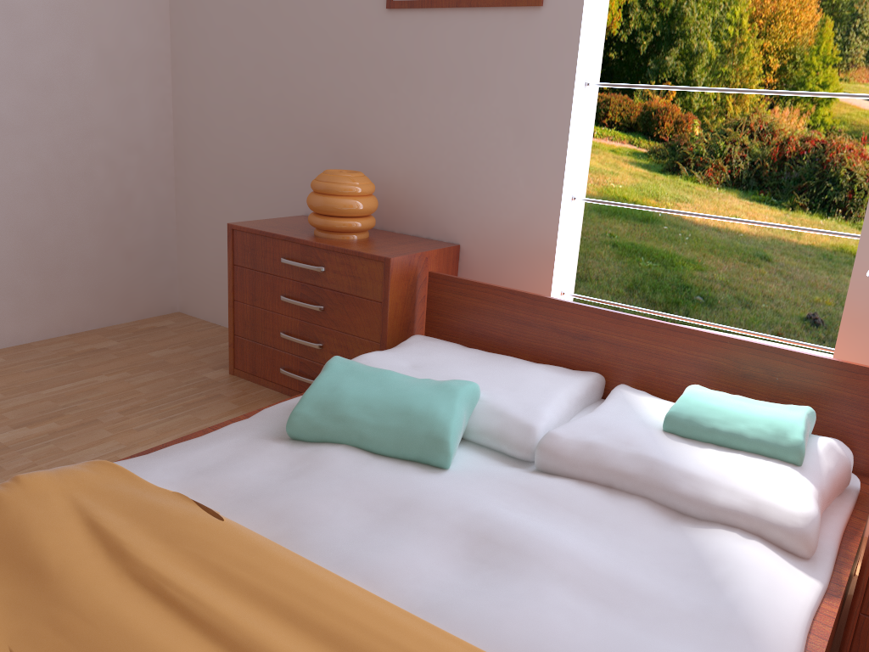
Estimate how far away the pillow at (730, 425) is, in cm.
183.6
